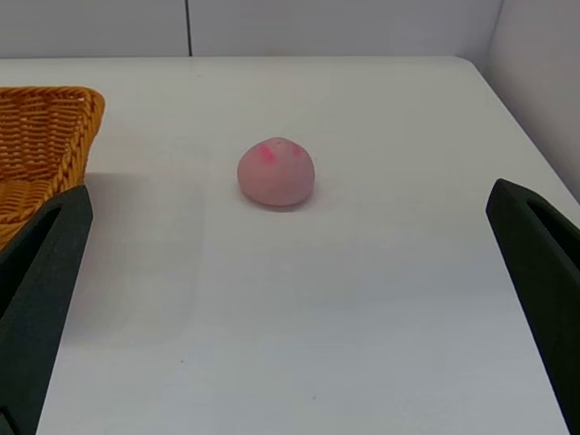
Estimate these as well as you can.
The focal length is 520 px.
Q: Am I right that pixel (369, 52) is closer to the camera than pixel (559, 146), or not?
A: nope
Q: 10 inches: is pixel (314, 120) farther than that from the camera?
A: yep
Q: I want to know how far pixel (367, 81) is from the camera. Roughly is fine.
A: 24 inches
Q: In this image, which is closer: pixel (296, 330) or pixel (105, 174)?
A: pixel (296, 330)
